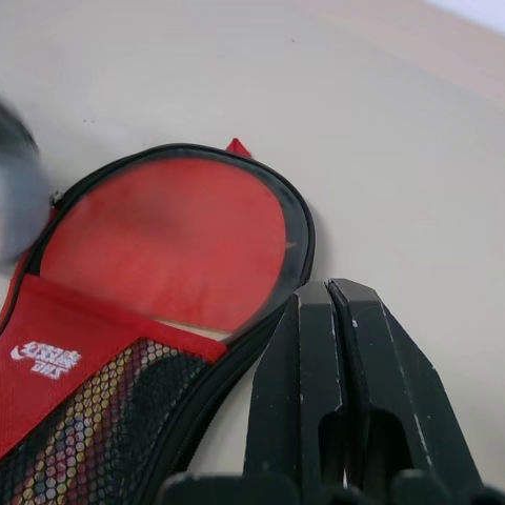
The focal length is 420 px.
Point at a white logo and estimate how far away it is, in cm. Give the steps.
Location: (54, 362)
Endpoints: (10, 352), (72, 367)
Apparent size = √((72 − 10)² + (367 − 352)²) = 64 px
Physical size ≈ 3.3 cm
Depth = focal length × physical size ÷ apparent size = 420 × 3.3 ÷ 64 = 21.7 cm
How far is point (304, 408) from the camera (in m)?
0.060
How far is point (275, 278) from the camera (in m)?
0.255
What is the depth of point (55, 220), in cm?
26.1
